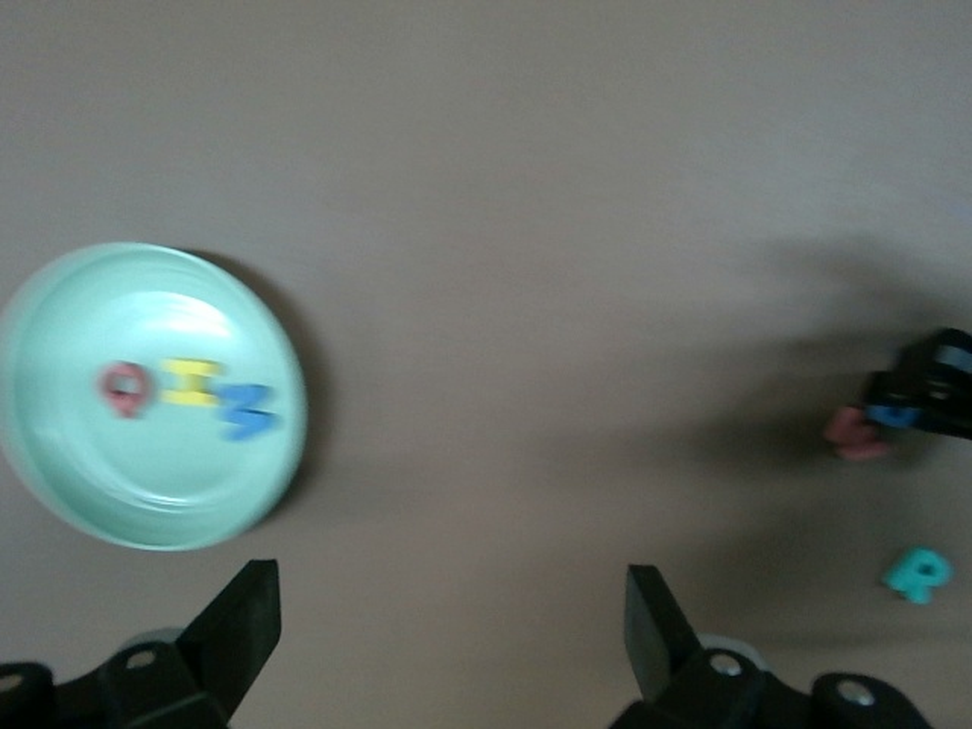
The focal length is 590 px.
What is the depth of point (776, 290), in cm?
37.3
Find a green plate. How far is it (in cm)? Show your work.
Pixel: (154, 386)
Opposite edges: (153, 246), (153, 549)
Apparent span = 549 - 246 = 303 px
True span ≈ 19.8 cm
Distance from the camera = focal length × true span / apparent span = 590 × 19.8 / 303 = 38.6 cm
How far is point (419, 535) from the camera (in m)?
0.406
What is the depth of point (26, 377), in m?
0.384
